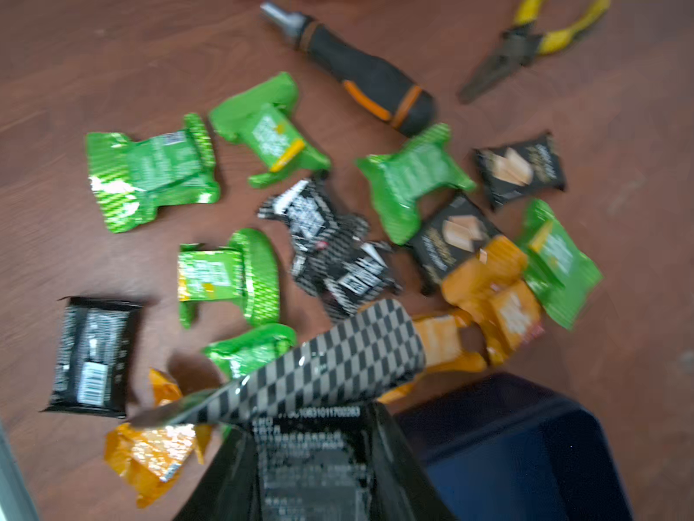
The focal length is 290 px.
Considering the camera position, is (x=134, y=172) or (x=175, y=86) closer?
(x=134, y=172)

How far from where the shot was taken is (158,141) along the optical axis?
0.191 meters

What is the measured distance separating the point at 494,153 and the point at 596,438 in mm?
201

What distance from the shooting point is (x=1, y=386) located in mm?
177

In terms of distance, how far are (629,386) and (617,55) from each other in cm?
28.0

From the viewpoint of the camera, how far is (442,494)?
9.32 inches

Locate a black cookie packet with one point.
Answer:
(319,459)

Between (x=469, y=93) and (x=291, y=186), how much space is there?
171 mm

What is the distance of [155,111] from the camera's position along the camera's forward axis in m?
0.206

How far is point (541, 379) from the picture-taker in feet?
0.868

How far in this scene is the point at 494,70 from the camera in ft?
0.858

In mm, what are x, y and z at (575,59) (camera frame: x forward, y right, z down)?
(286, 206, -171)

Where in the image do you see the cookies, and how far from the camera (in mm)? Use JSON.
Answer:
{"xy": [153, 176], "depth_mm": 189}

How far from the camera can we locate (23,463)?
0.585 ft

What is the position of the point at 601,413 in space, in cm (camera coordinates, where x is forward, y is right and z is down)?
(27.5, 21.6, 12.3)

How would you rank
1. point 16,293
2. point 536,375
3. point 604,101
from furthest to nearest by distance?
point 604,101
point 536,375
point 16,293

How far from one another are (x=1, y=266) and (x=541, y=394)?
38.0 centimetres

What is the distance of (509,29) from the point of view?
272 millimetres

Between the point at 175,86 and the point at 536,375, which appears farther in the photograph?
the point at 536,375
